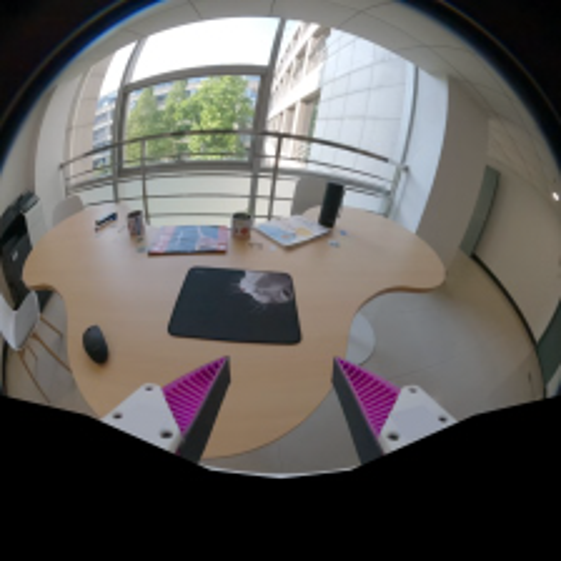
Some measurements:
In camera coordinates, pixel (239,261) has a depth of 667 millimetres.
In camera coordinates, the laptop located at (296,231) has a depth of 871 millimetres.
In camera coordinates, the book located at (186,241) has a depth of 713 millimetres.
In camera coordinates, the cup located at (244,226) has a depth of 744 millimetres.
